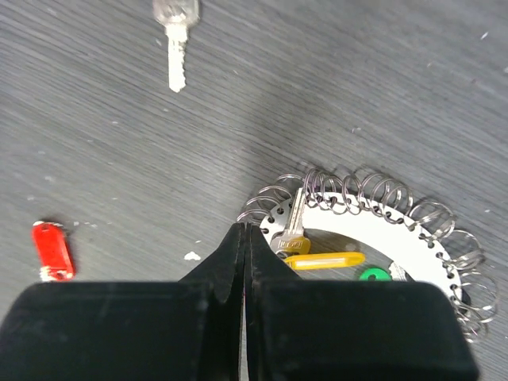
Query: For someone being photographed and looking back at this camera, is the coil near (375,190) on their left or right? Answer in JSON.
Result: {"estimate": "left"}
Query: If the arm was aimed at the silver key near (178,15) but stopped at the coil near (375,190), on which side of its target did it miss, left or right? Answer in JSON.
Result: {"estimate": "right"}
